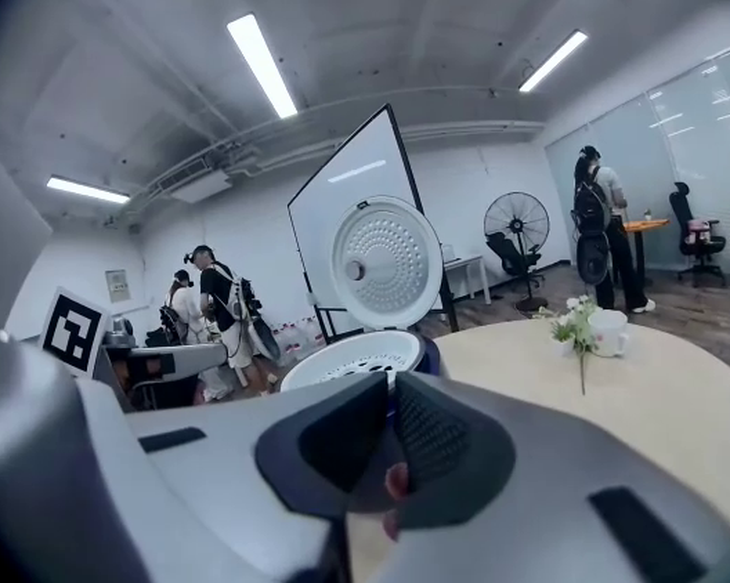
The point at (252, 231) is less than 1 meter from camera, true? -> No.
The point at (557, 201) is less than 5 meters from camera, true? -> Yes.
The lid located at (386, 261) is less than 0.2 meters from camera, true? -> No.
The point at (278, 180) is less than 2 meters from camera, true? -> No.
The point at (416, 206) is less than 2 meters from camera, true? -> Yes.
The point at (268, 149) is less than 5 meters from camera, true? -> Yes.
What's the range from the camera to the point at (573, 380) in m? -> 0.31 meters.
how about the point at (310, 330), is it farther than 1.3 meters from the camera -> Yes.
